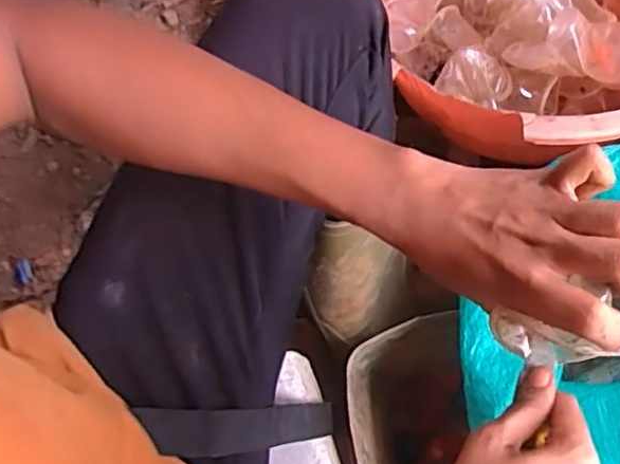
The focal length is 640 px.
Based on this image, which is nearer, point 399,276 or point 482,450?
point 482,450

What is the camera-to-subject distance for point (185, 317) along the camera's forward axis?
501mm

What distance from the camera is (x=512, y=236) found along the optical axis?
29.9cm

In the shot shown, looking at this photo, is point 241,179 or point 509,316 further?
point 241,179

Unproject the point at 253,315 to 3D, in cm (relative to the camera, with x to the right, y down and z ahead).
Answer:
(-3.4, 6.0, 49.4)

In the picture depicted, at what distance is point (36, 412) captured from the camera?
1.189 ft

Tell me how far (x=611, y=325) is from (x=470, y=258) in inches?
3.07

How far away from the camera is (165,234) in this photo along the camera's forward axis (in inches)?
19.46

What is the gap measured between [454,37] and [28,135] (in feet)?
2.12

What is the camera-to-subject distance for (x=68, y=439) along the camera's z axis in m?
0.38

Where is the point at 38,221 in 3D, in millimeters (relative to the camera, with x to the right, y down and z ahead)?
(-365, -17, 1050)

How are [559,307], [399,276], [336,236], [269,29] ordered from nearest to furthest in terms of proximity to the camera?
[559,307] → [269,29] → [336,236] → [399,276]

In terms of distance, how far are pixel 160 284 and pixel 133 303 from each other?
0.02 metres

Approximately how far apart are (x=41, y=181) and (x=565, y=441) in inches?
36.67

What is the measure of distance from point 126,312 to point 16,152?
669 millimetres

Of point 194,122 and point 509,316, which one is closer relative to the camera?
point 509,316

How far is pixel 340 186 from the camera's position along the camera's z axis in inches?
13.51

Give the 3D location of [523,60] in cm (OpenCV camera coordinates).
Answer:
(25.3, -20.4, 72.0)

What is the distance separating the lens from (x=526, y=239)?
294mm

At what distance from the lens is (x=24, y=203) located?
106.2 centimetres

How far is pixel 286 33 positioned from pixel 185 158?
170mm

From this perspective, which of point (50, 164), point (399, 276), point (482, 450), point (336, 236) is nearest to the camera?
point (482, 450)

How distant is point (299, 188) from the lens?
352mm
